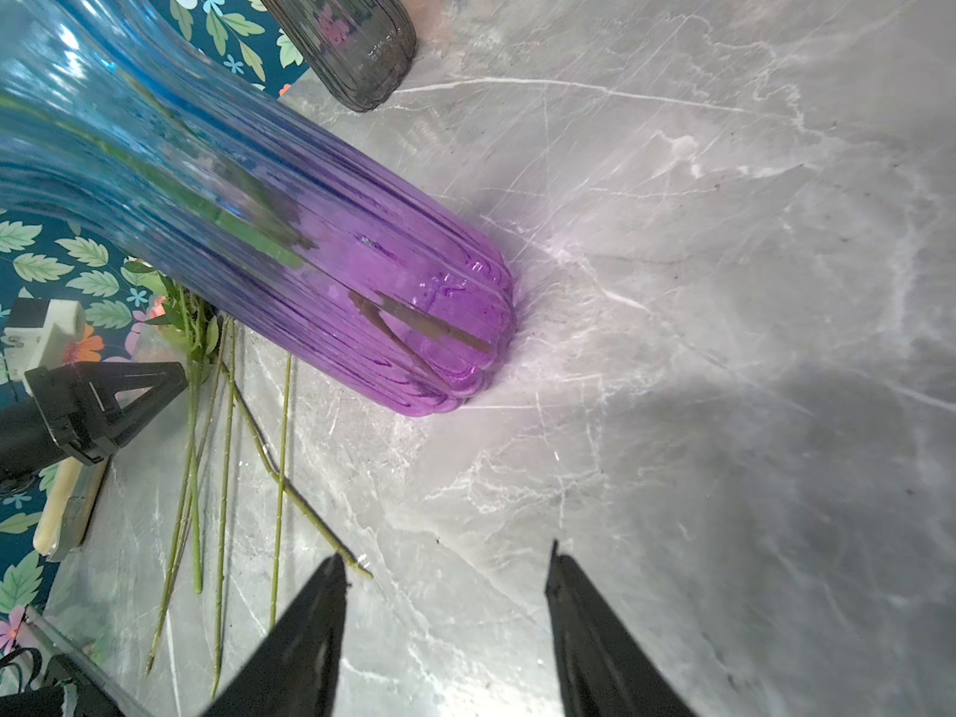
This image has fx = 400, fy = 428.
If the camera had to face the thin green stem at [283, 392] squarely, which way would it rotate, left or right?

Left

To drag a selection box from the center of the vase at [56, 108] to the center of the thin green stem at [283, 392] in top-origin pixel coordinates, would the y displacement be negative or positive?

Positive

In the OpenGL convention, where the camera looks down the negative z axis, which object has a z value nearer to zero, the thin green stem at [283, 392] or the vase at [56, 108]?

The vase

